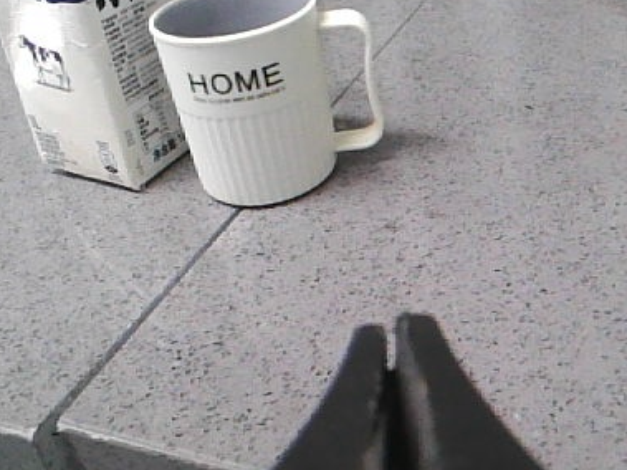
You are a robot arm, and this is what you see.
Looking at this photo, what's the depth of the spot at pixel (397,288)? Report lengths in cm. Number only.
35.8

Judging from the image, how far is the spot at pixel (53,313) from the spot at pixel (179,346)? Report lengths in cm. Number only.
7.0

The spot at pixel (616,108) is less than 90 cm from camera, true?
yes

